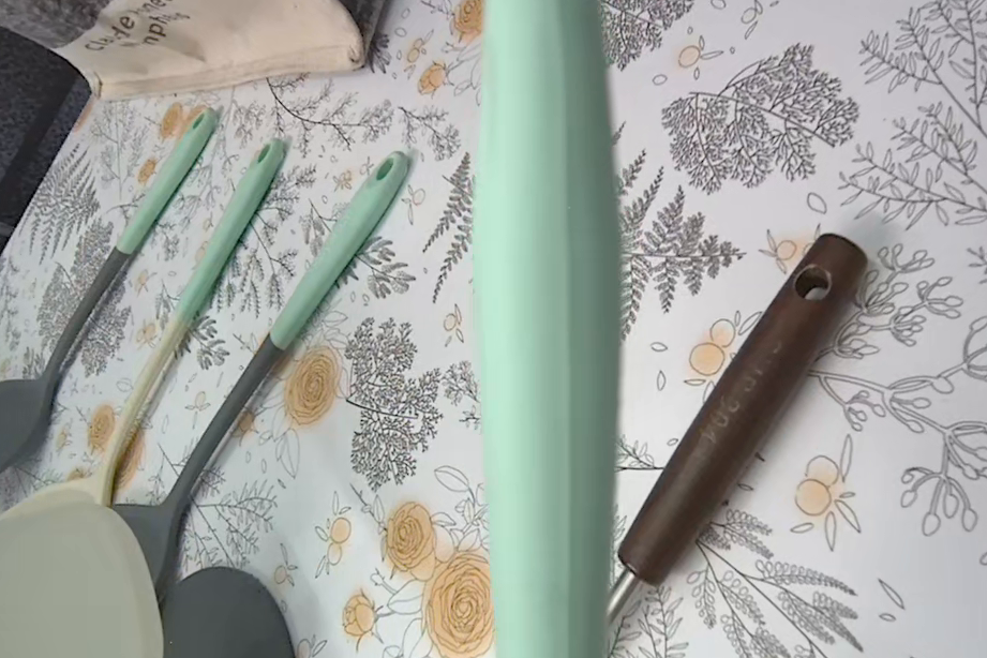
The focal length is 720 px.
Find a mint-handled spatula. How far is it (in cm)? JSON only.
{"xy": [543, 254], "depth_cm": 5.8}
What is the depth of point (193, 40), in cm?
47.5
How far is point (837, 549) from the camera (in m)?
0.22
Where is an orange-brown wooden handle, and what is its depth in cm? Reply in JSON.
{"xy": [758, 384], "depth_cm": 22.5}
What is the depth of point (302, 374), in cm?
37.9
